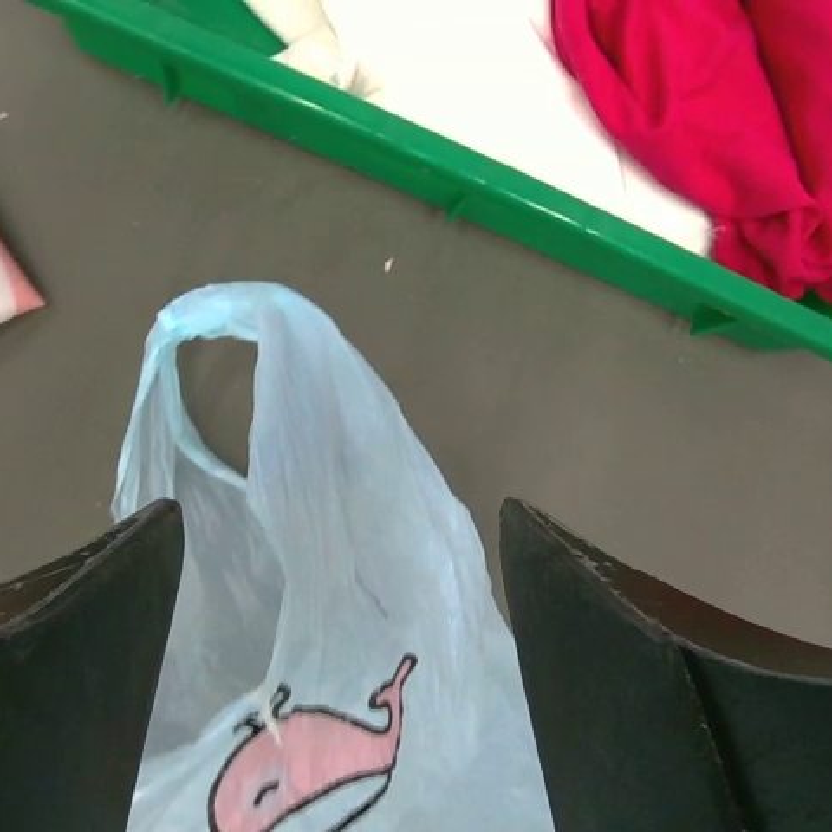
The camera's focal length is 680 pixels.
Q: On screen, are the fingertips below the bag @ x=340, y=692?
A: No.
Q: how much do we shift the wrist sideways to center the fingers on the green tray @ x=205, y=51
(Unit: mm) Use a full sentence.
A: The left/right gap between the gripper fingers and the green tray @ x=205, y=51 measures 47 millimetres to the left.
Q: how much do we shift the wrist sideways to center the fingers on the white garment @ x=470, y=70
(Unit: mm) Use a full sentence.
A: The left/right gap between the gripper fingers and the white garment @ x=470, y=70 measures 50 millimetres to the right.
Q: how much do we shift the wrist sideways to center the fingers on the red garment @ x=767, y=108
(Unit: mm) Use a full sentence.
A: The left/right gap between the gripper fingers and the red garment @ x=767, y=108 measures 163 millimetres to the right.
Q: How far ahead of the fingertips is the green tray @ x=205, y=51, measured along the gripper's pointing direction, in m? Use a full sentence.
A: The along-axis distance from the fingertips to the green tray @ x=205, y=51 works out to 0.160 metres.
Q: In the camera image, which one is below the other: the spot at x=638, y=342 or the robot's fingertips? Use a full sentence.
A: In the camera image, the robot's fingertips are below the spot at x=638, y=342.
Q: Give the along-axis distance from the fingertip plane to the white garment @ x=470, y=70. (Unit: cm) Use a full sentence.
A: In the gripper's forward direction, the gap from the tips to the white garment @ x=470, y=70 measures 20.2 centimetres.
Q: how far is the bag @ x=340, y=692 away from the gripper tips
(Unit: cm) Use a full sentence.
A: Measured from the fingertips, the bag @ x=340, y=692 is 6.3 centimetres away.
